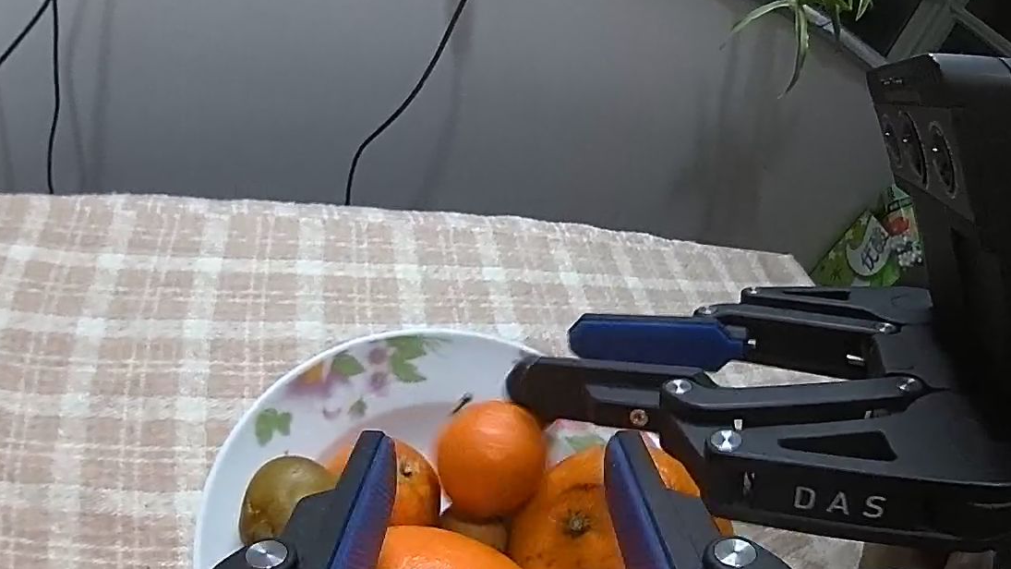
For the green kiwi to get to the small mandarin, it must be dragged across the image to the right.
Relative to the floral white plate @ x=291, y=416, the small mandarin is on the right in the image.
